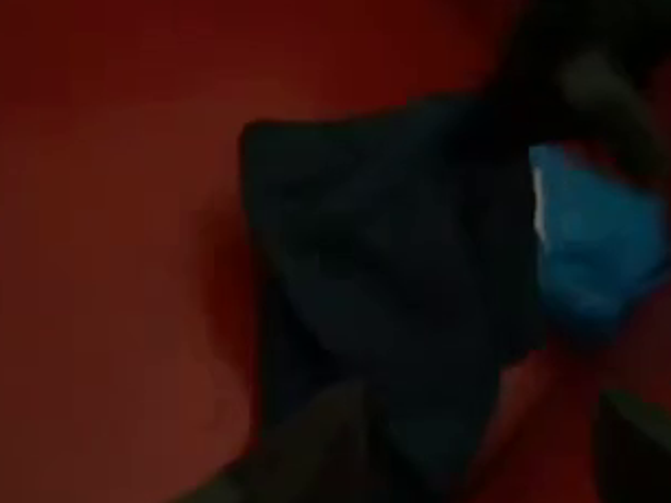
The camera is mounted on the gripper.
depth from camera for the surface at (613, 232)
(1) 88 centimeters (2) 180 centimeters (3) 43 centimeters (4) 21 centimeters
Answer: 3
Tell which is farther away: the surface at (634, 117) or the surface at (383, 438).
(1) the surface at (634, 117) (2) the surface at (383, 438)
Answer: 2
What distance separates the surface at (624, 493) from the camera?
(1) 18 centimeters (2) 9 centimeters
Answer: 2
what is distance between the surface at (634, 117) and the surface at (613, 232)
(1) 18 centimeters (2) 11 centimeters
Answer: 1
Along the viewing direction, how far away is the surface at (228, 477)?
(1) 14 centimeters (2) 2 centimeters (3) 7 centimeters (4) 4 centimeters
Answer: 3
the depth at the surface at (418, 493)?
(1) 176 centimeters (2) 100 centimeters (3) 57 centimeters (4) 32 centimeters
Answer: 4
